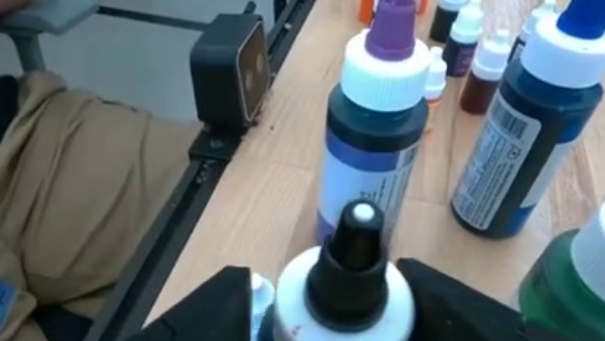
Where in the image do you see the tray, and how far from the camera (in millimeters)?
Tray not visible
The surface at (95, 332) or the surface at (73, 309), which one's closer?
The surface at (95, 332)
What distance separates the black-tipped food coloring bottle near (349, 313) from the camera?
Approximately 86 mm
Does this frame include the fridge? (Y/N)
N
